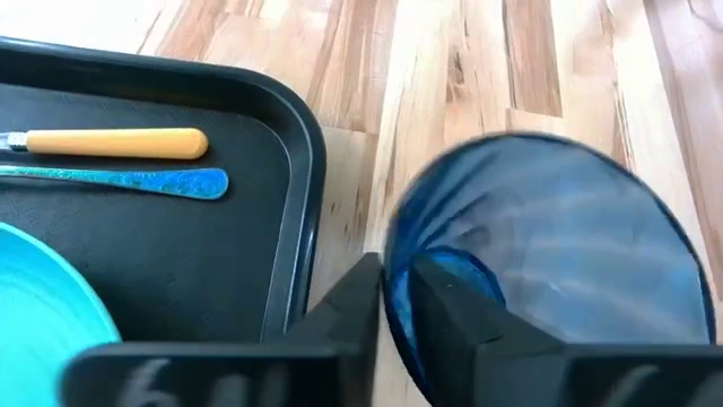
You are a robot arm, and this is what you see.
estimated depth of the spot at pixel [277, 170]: 23 cm
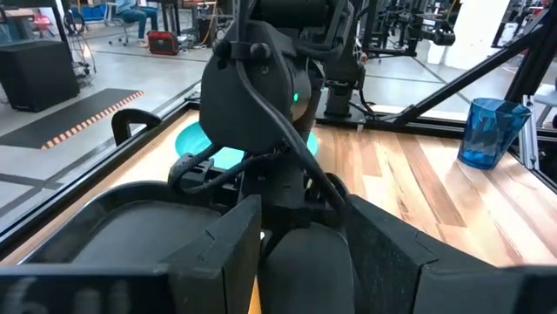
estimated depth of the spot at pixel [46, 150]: 215 cm
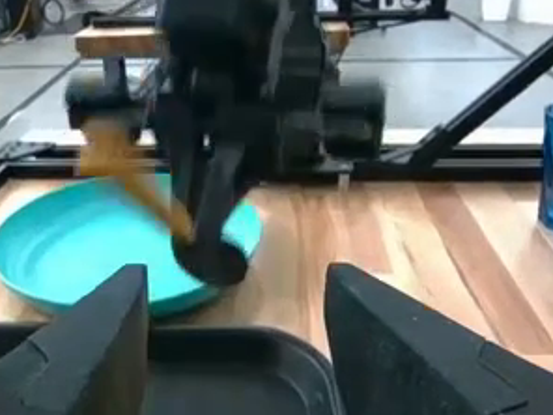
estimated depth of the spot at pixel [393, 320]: 8 cm
